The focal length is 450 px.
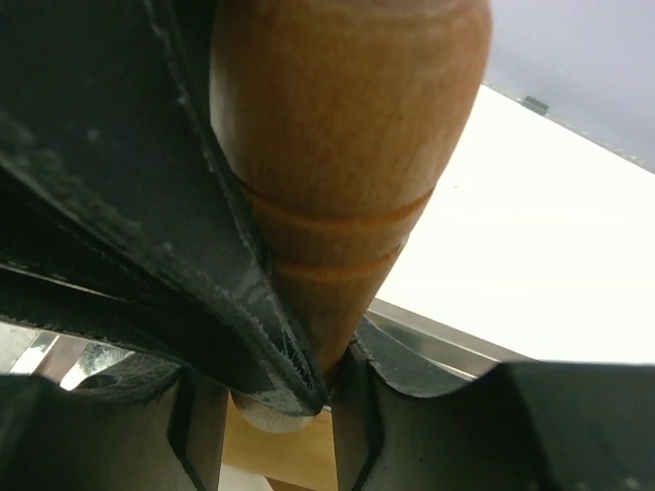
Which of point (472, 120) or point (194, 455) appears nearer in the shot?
point (194, 455)

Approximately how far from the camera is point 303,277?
6.1 centimetres

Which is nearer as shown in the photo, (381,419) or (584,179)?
(381,419)

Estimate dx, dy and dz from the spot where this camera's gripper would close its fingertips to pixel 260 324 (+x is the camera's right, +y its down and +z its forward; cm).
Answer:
(0.7, -0.7, -8.9)

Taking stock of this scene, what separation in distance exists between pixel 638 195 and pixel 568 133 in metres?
0.082

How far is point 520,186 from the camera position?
0.371 metres

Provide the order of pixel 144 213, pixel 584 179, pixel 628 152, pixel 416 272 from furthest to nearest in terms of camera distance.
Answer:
pixel 628 152 > pixel 584 179 > pixel 416 272 > pixel 144 213

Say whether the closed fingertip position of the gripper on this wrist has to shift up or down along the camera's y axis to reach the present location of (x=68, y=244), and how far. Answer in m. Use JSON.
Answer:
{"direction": "up", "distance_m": 0.018}

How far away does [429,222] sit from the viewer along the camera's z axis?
1.056ft

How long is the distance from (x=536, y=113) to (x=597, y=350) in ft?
0.947

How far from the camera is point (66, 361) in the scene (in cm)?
20.4

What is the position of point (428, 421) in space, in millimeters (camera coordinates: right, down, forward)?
(11, 19, 48)

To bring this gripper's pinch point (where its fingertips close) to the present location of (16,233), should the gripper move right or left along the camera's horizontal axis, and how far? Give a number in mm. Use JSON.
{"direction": "left", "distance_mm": 17}

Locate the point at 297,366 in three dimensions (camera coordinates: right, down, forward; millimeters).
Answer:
(-5, 20, 73)

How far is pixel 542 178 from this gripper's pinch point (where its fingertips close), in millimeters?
315

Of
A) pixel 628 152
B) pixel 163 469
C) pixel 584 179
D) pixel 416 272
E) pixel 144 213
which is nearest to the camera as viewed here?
pixel 144 213

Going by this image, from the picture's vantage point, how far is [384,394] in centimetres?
6.9

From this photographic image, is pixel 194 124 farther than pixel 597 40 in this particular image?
No

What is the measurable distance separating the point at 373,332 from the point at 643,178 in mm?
425

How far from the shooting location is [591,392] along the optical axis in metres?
0.035

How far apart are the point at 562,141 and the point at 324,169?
443 millimetres

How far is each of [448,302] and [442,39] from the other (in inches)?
10.11

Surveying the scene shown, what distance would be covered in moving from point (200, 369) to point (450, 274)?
253mm

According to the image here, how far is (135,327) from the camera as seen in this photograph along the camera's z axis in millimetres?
61

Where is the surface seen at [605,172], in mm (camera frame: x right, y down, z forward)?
(245, -65, 413)

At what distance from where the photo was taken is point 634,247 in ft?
1.185

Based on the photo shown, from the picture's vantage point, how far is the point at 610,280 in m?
0.332
